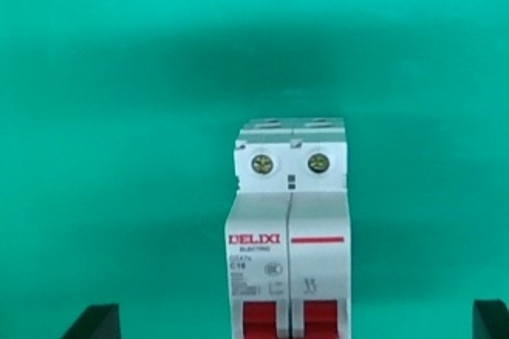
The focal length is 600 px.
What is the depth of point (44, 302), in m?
0.24
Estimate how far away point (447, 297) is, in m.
0.25
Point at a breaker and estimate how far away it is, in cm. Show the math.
Location: (290, 246)
Endpoints: (227, 247), (350, 244)
Size in pixels = √((350 − 227)² + (247 − 244)²) = 123 px
Physical size ≈ 3.5 cm
Depth = focal length × physical size / size in pixels = 600 × 3.5 / 123 = 17.1 cm
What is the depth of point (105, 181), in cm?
23.4
